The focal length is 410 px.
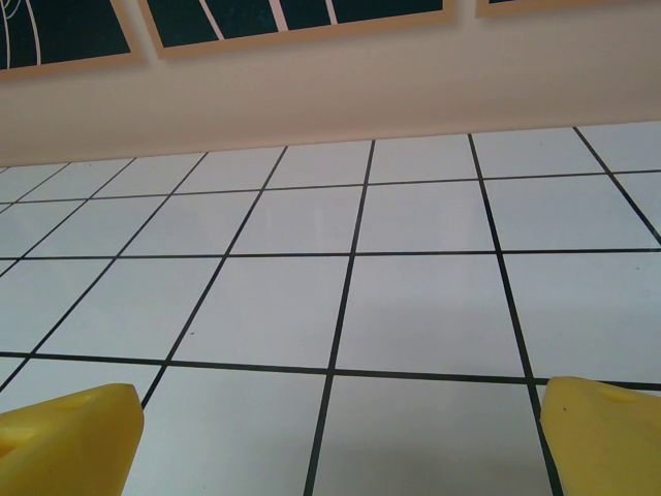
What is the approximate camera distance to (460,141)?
16.36 inches

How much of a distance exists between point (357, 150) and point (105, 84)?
327 millimetres

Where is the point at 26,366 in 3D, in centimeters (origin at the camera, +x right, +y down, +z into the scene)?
(-19.2, 7.2, 25.6)

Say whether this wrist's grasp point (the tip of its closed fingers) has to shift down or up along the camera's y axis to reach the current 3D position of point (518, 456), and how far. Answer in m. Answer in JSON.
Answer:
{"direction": "down", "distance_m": 0.053}

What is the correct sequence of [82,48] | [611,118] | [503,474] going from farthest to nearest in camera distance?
[82,48], [611,118], [503,474]

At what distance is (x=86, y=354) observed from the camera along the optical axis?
0.841ft

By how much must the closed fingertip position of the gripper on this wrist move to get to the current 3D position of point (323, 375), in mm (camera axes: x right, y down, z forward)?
(-5, 32, 126)

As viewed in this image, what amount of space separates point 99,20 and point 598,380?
22.54 inches

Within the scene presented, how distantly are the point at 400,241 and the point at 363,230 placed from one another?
1.25 inches

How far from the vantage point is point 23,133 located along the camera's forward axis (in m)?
0.559

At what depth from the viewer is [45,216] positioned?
16.53 inches

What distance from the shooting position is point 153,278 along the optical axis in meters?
0.309

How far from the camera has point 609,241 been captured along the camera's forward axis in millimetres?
269

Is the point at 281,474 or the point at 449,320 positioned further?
the point at 449,320

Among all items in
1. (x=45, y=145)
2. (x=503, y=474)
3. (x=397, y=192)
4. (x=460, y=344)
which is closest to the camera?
(x=503, y=474)

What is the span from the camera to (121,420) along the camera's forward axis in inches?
3.37

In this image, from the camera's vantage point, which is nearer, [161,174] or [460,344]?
[460,344]

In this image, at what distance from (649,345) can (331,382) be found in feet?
0.535

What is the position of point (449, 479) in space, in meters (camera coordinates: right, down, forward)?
(0.050, 0.095, 0.169)

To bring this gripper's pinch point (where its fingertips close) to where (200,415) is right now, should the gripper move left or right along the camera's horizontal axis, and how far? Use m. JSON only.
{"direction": "left", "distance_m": 0.069}

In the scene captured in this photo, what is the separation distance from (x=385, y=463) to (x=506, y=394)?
0.068 m

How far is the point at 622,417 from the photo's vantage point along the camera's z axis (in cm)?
6.9

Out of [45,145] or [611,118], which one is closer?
[611,118]

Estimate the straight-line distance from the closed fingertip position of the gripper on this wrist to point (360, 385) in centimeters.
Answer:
12.3

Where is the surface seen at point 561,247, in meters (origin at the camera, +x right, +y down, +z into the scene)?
(0.155, -0.003, 0.271)

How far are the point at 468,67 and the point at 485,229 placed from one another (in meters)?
0.210

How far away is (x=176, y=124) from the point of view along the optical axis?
508 millimetres
